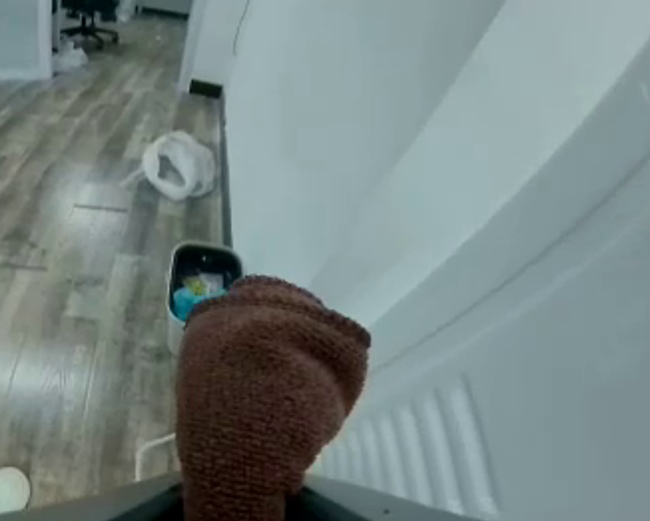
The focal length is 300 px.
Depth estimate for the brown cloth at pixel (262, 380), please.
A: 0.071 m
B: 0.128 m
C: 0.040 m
A
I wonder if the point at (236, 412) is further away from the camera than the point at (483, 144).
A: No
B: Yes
A
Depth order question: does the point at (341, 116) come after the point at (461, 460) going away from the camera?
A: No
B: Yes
B
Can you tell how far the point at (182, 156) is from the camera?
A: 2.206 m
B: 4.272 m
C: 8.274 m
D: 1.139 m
D
